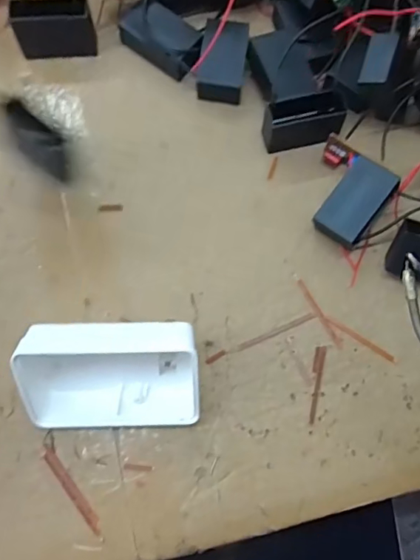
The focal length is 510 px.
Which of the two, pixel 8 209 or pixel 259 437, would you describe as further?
pixel 8 209

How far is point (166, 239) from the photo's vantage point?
321mm

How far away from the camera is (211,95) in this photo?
0.34m

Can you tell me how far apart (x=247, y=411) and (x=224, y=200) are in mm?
133

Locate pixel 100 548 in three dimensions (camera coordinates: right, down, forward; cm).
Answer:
(-6.0, 14.7, 26.3)

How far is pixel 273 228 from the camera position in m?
0.32

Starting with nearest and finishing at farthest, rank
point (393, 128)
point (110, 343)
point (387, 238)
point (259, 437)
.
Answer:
point (110, 343)
point (259, 437)
point (387, 238)
point (393, 128)

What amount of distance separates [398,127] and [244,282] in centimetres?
15.1

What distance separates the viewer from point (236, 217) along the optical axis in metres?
0.33

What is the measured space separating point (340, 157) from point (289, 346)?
0.12 metres

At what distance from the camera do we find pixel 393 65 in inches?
11.76

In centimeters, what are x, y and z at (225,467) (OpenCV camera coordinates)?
(0.9, 10.7, 27.7)

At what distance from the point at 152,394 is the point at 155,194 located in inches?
4.99

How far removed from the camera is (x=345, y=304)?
1.012 feet

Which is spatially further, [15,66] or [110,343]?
[15,66]

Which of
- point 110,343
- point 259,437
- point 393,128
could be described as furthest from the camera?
point 393,128

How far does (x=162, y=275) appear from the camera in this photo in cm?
31.3

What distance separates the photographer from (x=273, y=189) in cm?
33.1

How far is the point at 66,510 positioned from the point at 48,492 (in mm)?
14

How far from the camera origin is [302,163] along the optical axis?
0.34 meters

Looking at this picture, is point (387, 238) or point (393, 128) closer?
point (387, 238)

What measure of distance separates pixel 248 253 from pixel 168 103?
0.12 meters

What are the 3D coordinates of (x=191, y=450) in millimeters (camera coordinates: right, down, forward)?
(-10, 98, 280)
